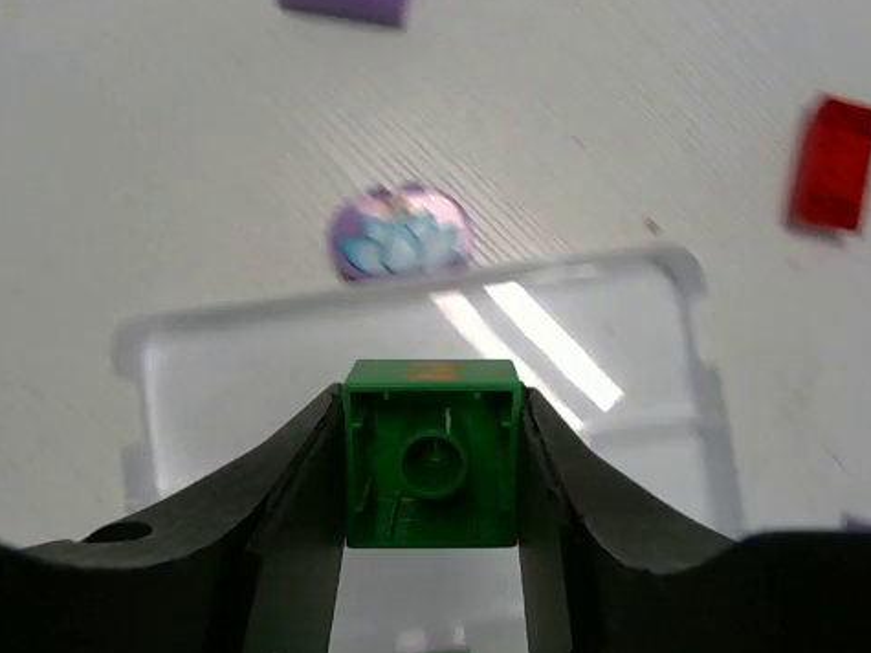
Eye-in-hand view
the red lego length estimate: 64 mm
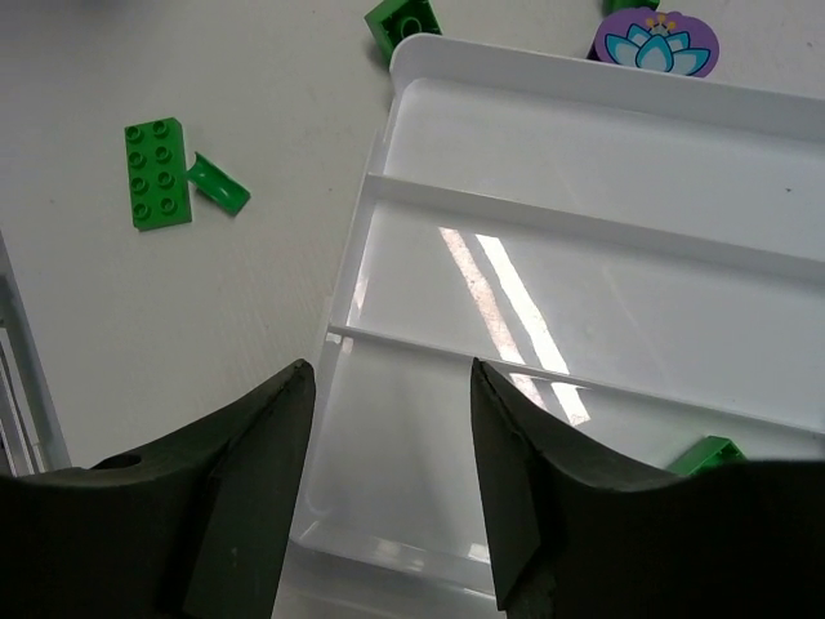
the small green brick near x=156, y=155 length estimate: 64 mm
